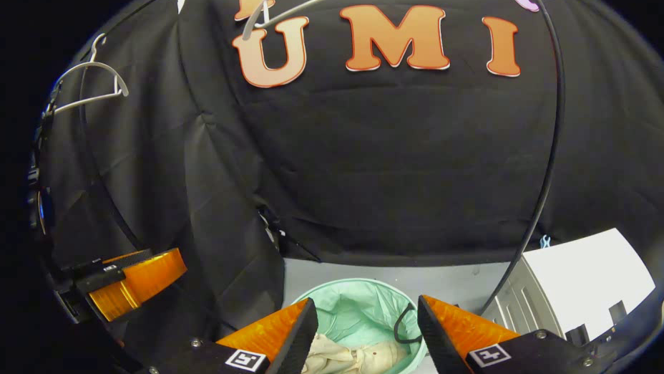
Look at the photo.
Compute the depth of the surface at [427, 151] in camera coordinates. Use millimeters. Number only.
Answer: 769
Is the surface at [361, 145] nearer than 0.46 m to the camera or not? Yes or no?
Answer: No.
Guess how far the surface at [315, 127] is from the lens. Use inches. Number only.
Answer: 32.5
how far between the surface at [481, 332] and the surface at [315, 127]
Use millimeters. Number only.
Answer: 832
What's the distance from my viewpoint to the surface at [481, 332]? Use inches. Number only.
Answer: 2.9
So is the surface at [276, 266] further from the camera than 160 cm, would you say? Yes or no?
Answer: No.
